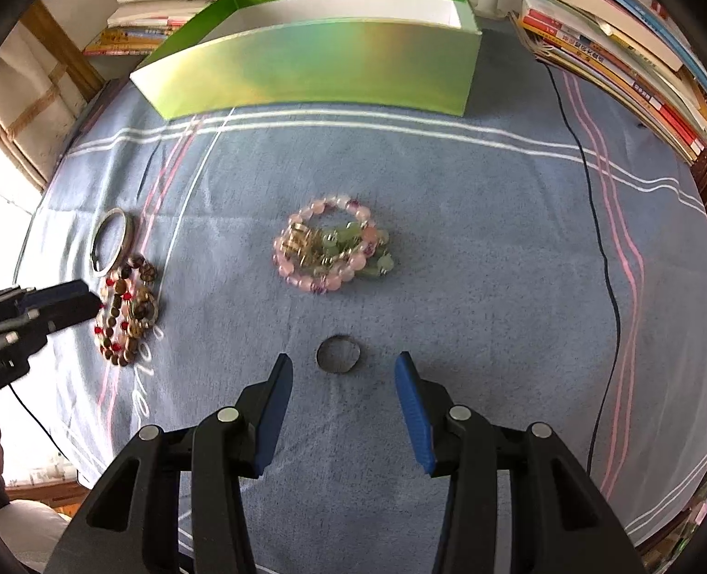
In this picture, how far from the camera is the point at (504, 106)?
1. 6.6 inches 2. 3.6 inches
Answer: 1
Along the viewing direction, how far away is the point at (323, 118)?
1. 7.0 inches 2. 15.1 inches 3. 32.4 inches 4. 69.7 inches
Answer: 1
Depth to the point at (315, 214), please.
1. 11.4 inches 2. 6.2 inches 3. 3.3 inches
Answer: 2
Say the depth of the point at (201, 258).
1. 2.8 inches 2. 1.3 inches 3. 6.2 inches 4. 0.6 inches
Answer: 3
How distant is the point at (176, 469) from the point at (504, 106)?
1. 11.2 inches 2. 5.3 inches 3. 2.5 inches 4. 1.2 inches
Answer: 1
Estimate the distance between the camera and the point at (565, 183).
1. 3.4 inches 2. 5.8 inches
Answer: 2
